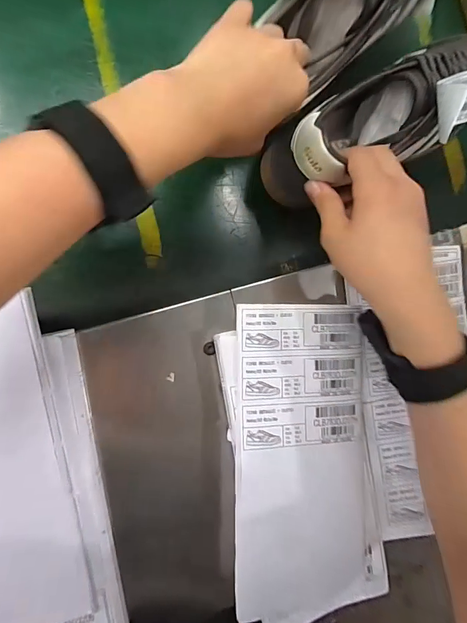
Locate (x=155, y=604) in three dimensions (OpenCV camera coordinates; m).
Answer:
(-0.073, 0.257, 0.359)

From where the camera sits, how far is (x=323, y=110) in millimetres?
313

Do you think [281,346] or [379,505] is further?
[379,505]

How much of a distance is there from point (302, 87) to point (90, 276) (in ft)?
0.82

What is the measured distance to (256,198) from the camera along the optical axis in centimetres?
37.7

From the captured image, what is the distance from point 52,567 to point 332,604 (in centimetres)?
23.7

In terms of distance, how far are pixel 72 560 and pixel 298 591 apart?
18.8 cm

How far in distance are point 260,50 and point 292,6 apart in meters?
0.10

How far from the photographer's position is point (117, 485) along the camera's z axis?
1.197ft

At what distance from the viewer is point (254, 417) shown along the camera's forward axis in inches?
13.00

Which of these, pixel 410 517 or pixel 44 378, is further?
pixel 410 517

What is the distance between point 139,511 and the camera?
373mm

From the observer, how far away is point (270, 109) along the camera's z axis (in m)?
0.22

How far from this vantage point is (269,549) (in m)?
0.34

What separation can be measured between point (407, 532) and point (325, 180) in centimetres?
32.2

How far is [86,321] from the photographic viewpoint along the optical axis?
36.7cm

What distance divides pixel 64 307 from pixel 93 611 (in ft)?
0.80

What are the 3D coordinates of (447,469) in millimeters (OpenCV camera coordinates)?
(147, 107, 300)

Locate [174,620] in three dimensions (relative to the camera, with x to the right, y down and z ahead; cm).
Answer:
(-5.6, 26.9, 36.0)

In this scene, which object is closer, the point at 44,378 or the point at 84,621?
the point at 44,378

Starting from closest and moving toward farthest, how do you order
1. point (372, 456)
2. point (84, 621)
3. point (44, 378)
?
point (44, 378) < point (84, 621) < point (372, 456)

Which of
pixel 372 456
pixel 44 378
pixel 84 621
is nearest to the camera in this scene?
pixel 44 378

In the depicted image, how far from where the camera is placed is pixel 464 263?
406 millimetres
